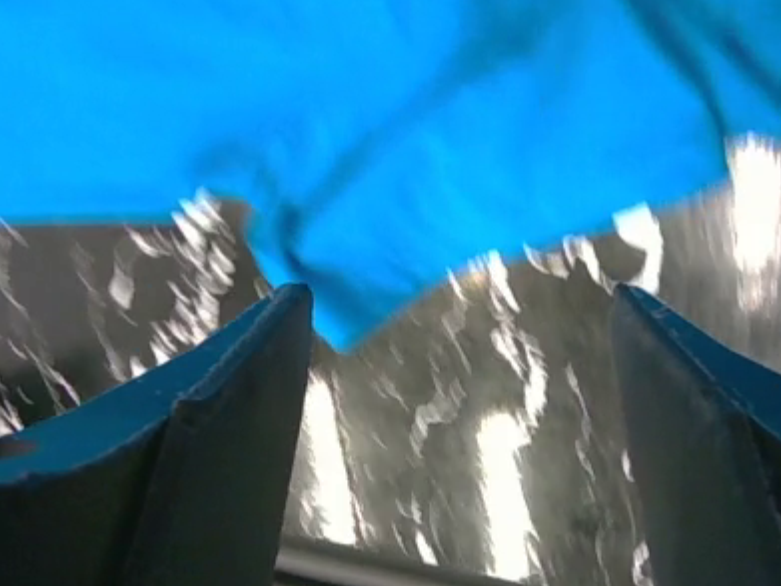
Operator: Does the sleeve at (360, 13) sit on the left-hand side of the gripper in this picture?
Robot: yes
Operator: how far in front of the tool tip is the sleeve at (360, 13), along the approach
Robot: about 4.9 inches
